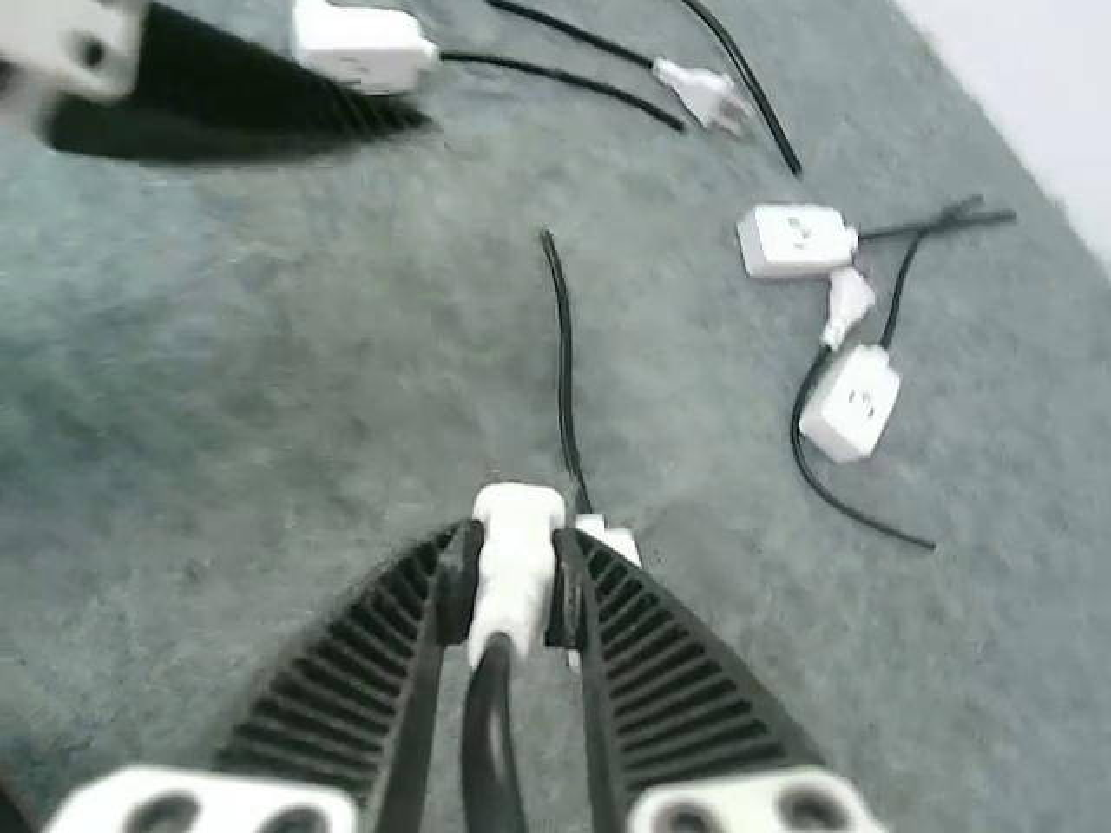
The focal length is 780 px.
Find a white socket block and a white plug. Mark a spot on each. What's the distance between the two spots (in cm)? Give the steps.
White socket block: at (788, 242), depth ≈ 36.8 cm
White plug: at (851, 406), depth ≈ 35.0 cm
Difference across the image ≈ 8.1 cm
Depth difference = 36.8 - 35.0 = 1.8 cm
Straight-line distance = √(difference across the image² + depth difference²) = √(8.1² + 1.8²) = 8.3 cm
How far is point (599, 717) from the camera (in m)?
0.089
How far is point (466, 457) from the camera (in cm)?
31.1
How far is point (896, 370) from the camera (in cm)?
39.1
